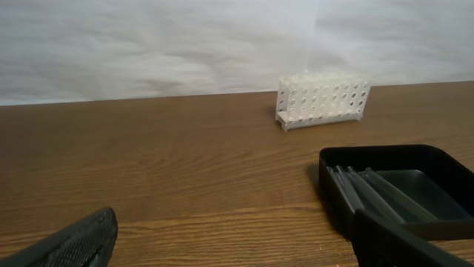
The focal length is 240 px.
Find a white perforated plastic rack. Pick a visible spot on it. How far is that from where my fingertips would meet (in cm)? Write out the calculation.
Where the fingertips would meet: at (232, 223), depth: about 9.6 cm
White perforated plastic rack: at (321, 99), depth: about 46.3 cm
Ahead = object depth - fingertip depth = 46.3 - 9.6 = 36.7 cm
Right of the fingertips: about 17.4 cm
Down from the fingertips: about -10.4 cm
Straight-line distance = sqrt(ahead^2 + right^2 + down^2) = sqrt(36.7^2 + 17.4^2 + (-10.4)^2) = 41.9 cm
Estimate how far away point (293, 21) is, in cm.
55.7
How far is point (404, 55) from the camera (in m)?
0.64
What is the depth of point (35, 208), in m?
0.31
